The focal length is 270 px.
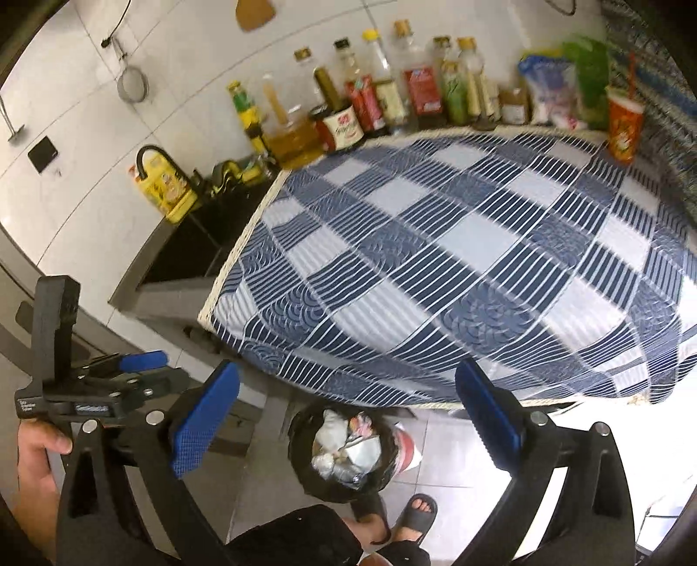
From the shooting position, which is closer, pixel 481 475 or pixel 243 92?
pixel 243 92

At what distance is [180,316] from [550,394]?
648 mm

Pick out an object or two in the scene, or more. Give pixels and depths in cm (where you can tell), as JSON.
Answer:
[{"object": "bottles", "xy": [370, 104], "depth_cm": 46.0}, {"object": "bin", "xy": [345, 453], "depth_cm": 54.0}, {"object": "orange cup", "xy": [624, 126]}]

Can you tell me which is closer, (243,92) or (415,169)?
(415,169)

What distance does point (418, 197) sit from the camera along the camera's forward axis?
1.170 feet

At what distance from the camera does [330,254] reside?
1.149ft

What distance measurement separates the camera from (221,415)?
9.6cm

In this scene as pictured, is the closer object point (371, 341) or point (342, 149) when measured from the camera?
point (371, 341)

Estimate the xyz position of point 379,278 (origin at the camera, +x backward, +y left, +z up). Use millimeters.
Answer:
(-297, -38, 12)

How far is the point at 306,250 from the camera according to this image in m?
0.374

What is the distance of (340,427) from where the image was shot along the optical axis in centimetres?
56.7

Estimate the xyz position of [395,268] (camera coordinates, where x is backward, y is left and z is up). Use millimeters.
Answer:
(-296, -56, 23)

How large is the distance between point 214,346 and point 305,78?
25.30 inches

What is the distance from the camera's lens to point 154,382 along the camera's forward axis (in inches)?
5.81

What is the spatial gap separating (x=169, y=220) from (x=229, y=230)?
0.744 feet

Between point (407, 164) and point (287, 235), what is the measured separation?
239 mm

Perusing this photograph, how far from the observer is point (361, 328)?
26.9 cm

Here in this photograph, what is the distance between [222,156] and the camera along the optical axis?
0.716m
